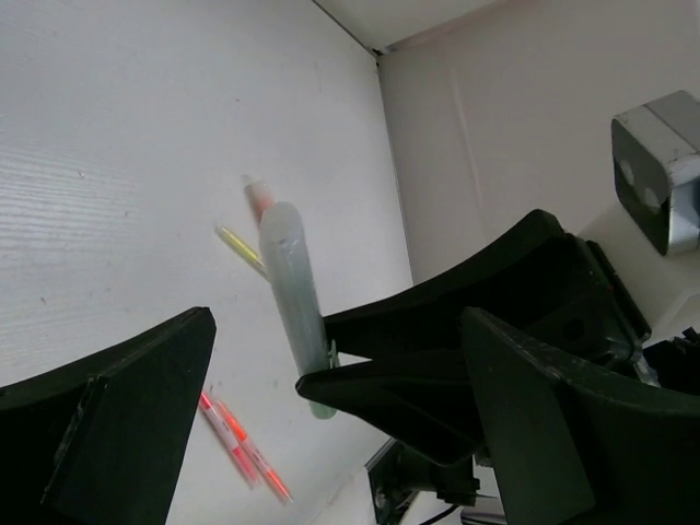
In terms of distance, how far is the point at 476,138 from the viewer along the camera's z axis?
872mm

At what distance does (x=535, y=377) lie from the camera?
9.2 cm

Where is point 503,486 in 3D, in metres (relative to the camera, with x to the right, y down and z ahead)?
(0.040, 0.057, 0.112)

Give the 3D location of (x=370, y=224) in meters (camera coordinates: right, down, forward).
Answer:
(0.029, -0.074, 0.728)

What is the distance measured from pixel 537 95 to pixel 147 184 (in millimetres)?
745

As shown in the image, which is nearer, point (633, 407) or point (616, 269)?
point (633, 407)

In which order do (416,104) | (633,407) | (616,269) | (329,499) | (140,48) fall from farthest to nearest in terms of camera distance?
(416,104) → (329,499) → (140,48) → (616,269) → (633,407)

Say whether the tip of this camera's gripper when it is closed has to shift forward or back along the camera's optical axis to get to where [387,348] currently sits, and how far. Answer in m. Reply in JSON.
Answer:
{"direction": "forward", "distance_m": 0.052}

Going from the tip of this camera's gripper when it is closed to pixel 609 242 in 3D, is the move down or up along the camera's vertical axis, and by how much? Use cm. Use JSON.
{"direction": "up", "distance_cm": 2.6}

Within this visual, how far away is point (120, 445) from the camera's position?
0.301 ft

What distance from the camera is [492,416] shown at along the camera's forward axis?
0.119 meters

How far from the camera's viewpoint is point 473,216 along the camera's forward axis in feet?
2.892

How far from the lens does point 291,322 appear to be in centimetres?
15.7

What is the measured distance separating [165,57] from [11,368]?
288 millimetres

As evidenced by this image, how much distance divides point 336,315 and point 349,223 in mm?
474

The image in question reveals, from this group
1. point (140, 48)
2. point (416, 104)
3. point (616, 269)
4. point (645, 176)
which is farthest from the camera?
point (416, 104)

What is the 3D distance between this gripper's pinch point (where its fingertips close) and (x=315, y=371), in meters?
0.044

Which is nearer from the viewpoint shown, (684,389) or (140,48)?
(684,389)

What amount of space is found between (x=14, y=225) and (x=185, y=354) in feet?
0.705

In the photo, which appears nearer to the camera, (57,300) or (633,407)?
(633,407)

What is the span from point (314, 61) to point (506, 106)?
0.414 metres

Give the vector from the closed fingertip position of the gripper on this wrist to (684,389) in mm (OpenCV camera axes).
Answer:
(144, 34, 27)

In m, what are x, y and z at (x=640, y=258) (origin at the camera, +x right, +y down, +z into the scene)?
(0.100, -0.003, 0.147)

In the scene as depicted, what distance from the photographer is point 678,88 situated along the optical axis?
2.308ft

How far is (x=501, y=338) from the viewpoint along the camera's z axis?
113 mm

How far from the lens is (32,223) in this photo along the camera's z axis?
270mm

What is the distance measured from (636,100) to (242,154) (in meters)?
0.689
